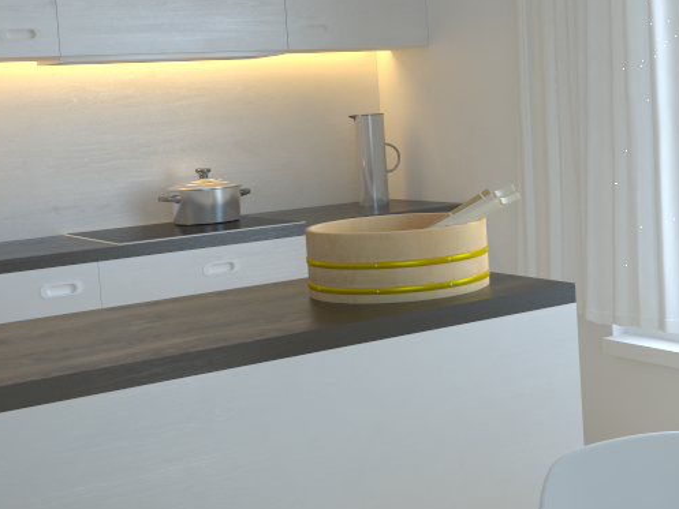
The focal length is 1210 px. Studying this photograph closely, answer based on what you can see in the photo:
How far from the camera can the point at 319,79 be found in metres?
4.79

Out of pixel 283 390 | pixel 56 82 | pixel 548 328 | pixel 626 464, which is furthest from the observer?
pixel 56 82

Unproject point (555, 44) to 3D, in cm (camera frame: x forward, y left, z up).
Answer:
(383, -69, 68)

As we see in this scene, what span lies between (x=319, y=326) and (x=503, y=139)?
2239 millimetres

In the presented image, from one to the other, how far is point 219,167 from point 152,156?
0.87 feet

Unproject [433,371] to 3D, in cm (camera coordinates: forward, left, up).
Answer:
(226, -18, -22)

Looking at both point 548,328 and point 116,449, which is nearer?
point 116,449

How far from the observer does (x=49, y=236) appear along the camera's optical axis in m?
4.31

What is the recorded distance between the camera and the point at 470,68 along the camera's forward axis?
4.36m

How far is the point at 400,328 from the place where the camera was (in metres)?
2.22

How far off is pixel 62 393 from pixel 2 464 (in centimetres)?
13

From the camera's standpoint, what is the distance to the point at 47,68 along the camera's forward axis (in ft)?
14.0

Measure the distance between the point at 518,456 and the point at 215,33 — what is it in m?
2.25

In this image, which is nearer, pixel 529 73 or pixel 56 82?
pixel 529 73

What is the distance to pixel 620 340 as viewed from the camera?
3778 mm

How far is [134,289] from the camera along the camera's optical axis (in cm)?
387

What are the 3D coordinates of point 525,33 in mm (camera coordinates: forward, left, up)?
(3967, -618, 738)

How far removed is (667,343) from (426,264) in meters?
1.60

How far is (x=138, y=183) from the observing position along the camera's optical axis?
176 inches

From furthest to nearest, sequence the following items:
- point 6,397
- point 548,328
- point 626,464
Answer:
point 548,328 → point 6,397 → point 626,464

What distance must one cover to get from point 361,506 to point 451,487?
0.65ft

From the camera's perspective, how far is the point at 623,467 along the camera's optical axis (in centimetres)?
149

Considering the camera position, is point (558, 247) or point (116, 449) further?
point (558, 247)
